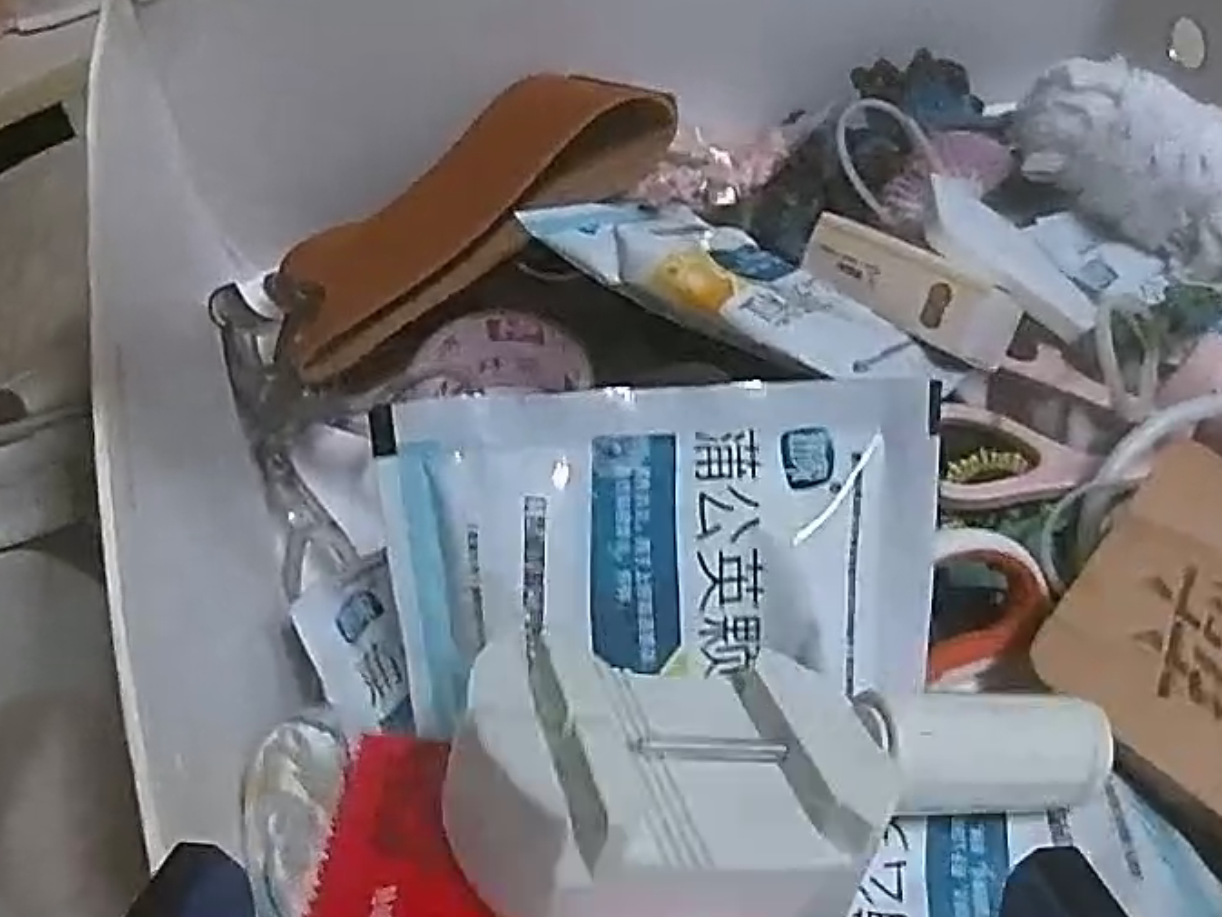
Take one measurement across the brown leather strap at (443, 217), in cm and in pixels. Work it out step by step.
Actual size ≈ 10.0 cm
Edges: (292, 313), (645, 89)
Size in pixels = √((645 - 292)² + (313 - 89)²) = 418 px
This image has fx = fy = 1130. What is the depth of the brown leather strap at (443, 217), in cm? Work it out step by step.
Depth = focal length · actual size / size in pixels = 1130 · 10.0 / 418 = 27.0 cm
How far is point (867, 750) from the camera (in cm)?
16.3
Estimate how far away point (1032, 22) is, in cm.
31.1
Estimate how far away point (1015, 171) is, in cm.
30.5
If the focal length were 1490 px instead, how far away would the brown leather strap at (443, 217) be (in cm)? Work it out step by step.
Depth = focal length · actual size / size in pixels = 1490 · 10.0 / 418 = 35.6 cm
